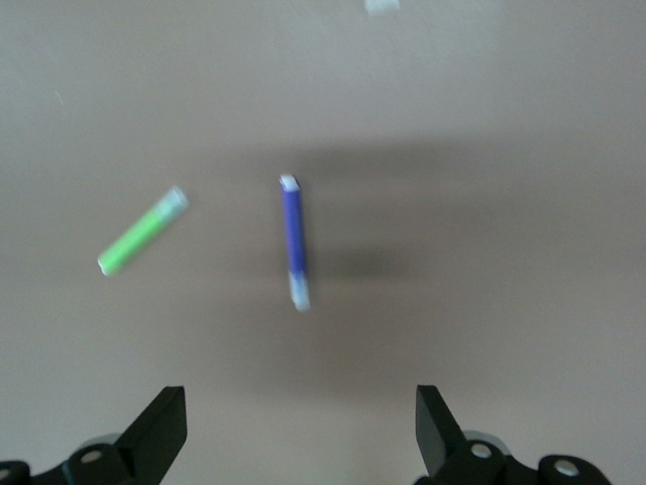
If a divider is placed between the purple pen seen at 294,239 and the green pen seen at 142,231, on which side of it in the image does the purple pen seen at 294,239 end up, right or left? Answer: right
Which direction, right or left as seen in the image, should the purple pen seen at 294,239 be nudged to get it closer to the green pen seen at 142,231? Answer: left
